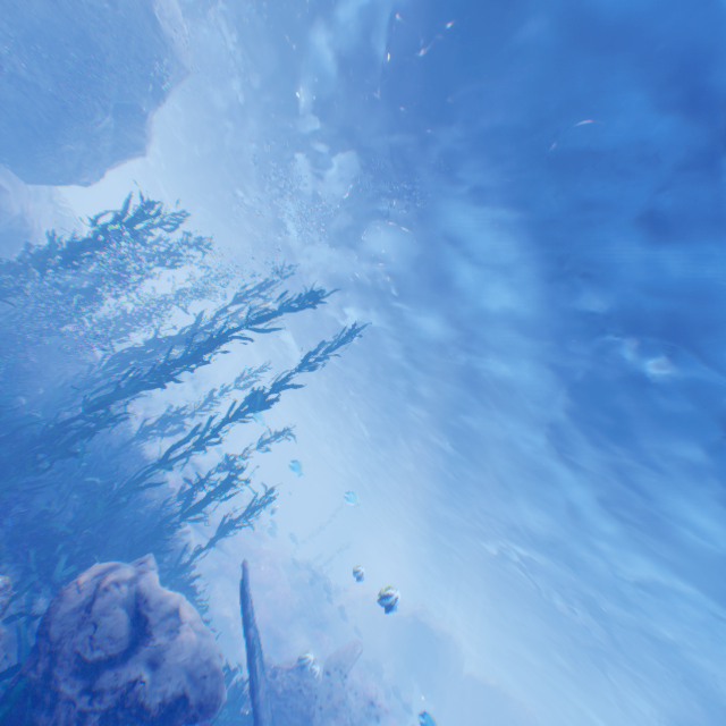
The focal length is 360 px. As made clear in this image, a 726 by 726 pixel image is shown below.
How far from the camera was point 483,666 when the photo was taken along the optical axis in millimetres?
44000

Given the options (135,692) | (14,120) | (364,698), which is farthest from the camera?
(364,698)

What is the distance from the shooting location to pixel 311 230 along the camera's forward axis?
725 inches

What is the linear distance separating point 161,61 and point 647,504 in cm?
2093

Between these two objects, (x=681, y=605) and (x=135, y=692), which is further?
(x=681, y=605)

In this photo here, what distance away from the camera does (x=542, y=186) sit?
8.69 metres

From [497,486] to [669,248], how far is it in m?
13.5

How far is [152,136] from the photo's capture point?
43.0 feet

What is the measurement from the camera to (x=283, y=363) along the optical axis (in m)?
38.4

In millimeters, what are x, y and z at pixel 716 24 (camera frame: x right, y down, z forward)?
(5354, -5130, 5500)

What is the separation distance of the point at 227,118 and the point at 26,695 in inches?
872

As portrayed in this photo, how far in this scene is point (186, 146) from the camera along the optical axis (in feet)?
83.6

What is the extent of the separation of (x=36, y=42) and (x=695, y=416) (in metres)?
20.5

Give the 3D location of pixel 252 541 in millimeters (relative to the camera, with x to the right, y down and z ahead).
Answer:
(-8284, 13381, 27188)

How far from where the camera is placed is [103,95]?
11.2 metres

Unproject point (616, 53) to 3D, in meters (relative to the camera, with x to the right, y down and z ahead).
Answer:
(4.54, -5.54, 6.50)

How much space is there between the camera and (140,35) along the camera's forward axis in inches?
437

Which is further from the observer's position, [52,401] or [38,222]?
[38,222]

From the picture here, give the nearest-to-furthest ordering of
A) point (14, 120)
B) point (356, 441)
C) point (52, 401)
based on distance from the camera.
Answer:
point (52, 401) → point (14, 120) → point (356, 441)

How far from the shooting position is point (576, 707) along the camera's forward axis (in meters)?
26.7

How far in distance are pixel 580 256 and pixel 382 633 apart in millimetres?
28504

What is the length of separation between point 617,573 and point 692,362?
35.5 feet

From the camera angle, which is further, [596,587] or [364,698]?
[364,698]
